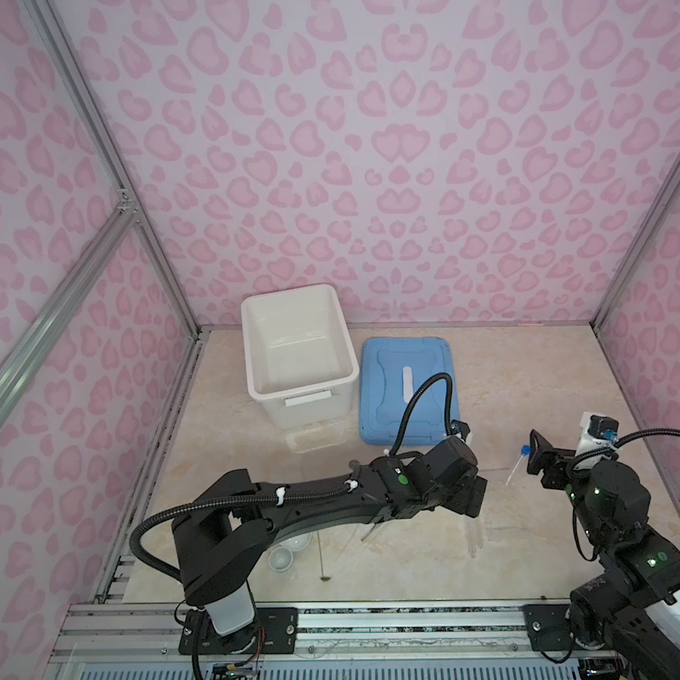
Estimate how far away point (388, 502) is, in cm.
55.4
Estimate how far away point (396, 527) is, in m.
0.871
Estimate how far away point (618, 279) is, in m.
1.130
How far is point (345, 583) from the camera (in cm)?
80.5
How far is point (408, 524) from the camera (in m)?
0.874
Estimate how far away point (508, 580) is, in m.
0.807
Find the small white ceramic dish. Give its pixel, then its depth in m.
(281, 559), 0.822 m
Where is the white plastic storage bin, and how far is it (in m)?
(300, 359), 1.154 m
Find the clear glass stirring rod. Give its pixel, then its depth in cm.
(353, 532), 86.3 cm
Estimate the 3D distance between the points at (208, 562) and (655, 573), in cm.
52.9
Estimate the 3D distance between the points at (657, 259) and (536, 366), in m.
0.378
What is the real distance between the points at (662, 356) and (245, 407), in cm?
102.6
